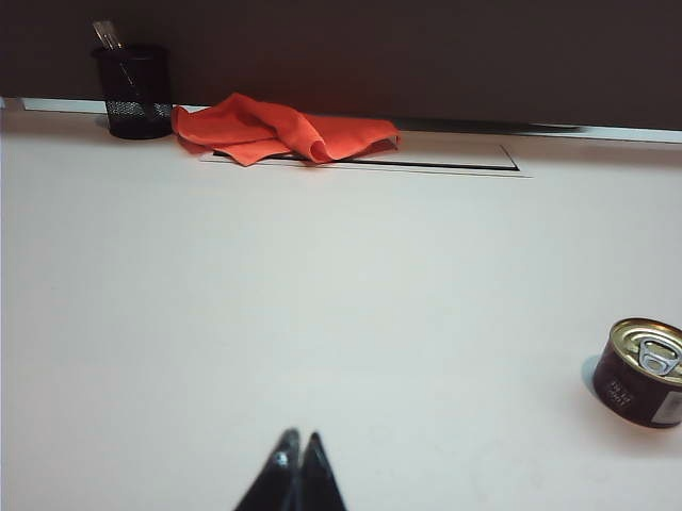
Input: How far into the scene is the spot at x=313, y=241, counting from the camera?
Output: Approximately 43.1 centimeters.
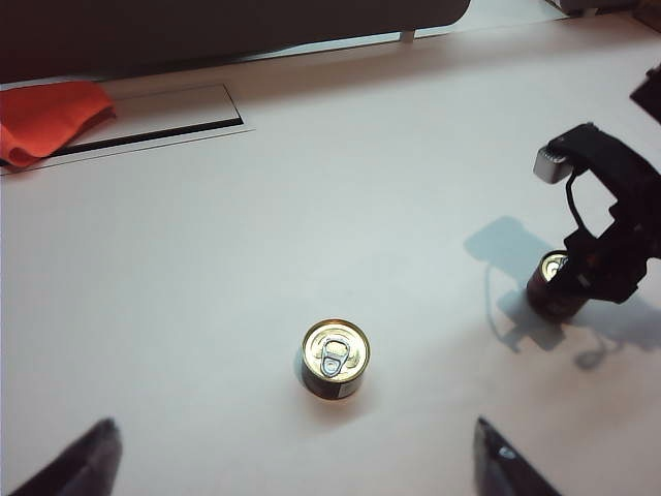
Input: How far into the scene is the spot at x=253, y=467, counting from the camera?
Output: Approximately 34.2 centimeters.
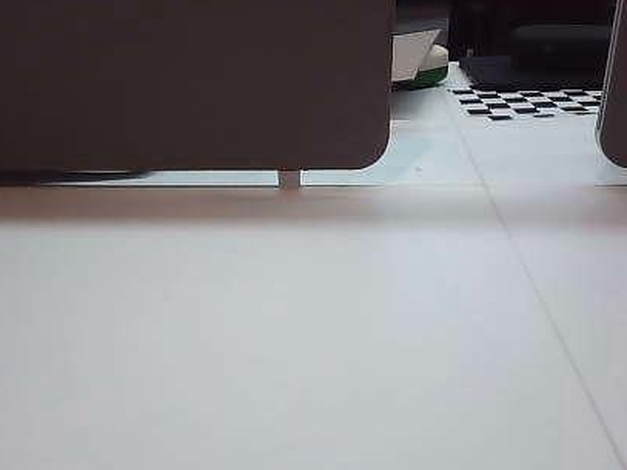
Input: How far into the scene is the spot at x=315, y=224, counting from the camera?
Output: Approximately 64.4 centimeters.
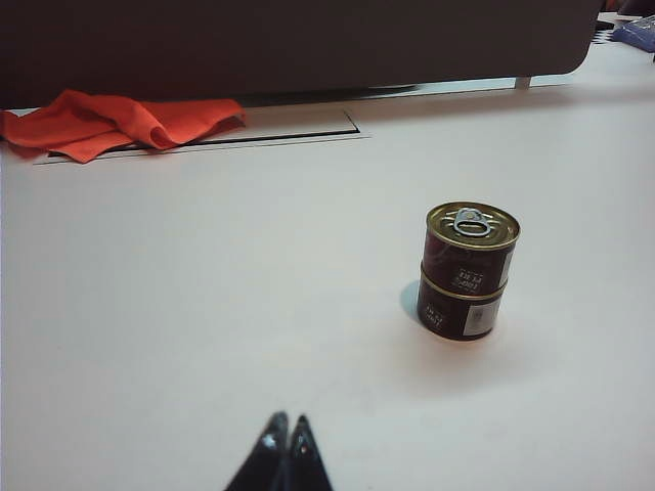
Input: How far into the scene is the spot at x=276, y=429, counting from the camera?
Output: Approximately 24.6 centimeters.
